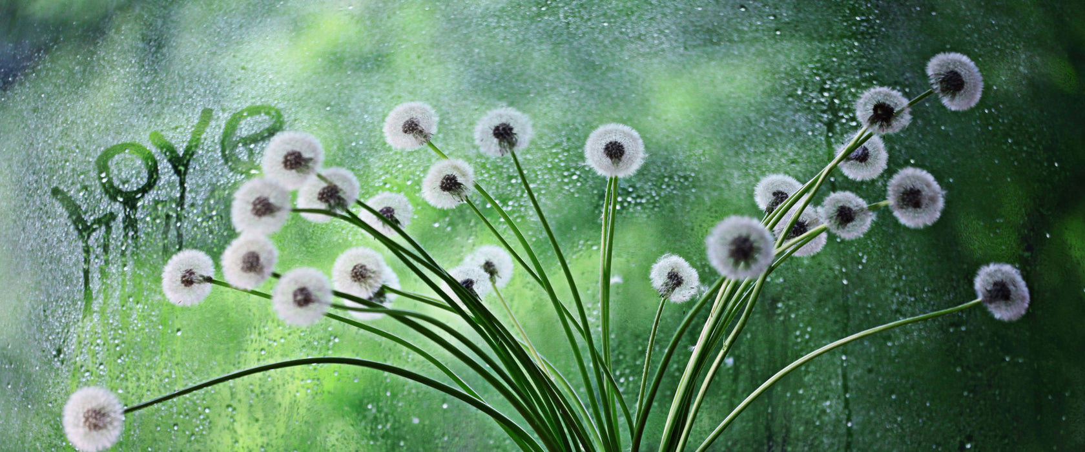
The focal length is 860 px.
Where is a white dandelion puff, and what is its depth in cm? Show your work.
Location: (740, 247)
Opposite edges: (704, 242), (775, 252)
Span in the image = √((775 - 704)² + (252 - 242)²) = 72 px
Actual span ≈ 4.5 cm
Distance = focal length × actual span / span in the image = 860 × 4.5 / 72 = 53.8 cm
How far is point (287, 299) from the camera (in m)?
0.536
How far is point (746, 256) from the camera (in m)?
0.536
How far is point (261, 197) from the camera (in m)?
0.542
